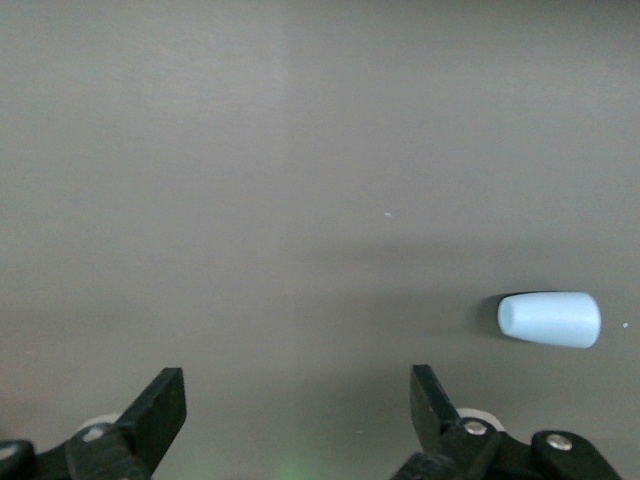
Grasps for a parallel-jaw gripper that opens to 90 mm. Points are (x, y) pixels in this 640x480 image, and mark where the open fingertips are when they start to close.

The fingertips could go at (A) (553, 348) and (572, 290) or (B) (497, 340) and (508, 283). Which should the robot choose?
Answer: A

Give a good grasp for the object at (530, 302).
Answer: [[542, 347], [551, 290]]

